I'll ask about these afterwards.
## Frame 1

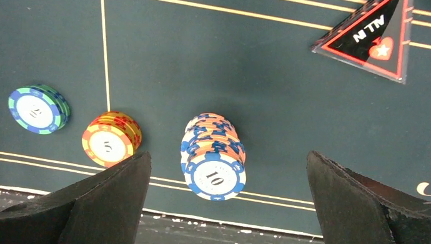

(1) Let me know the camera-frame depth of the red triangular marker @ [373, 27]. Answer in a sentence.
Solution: It's 16.4 cm away.
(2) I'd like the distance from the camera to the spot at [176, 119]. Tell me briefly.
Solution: Somewhere near 21.8 cm.
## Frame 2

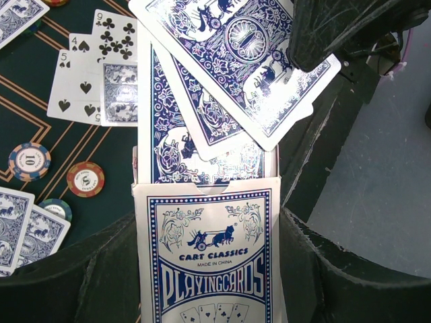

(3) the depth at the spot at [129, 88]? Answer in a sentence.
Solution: I'd say 38.6 cm.
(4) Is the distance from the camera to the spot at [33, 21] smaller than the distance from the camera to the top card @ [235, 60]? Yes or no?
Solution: No
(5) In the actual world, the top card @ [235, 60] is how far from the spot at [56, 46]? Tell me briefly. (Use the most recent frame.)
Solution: Looks like 33.0 cm.
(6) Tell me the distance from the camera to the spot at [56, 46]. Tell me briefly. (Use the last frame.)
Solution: About 36.8 cm.
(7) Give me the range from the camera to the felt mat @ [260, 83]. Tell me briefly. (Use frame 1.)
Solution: Close to 19.7 cm.
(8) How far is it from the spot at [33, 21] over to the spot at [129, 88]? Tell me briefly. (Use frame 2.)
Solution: ~12.7 cm
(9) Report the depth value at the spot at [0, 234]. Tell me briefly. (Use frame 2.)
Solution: Estimated at 32.2 cm.
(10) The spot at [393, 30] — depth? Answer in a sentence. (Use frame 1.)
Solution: It's roughly 16.4 cm from the lens.
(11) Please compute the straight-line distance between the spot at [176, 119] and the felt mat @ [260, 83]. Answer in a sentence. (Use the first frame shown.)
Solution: It's about 7.2 cm.
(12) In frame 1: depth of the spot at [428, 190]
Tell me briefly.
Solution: Close to 22.4 cm.
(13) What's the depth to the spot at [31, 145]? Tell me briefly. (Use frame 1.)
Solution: 24.6 cm or so.
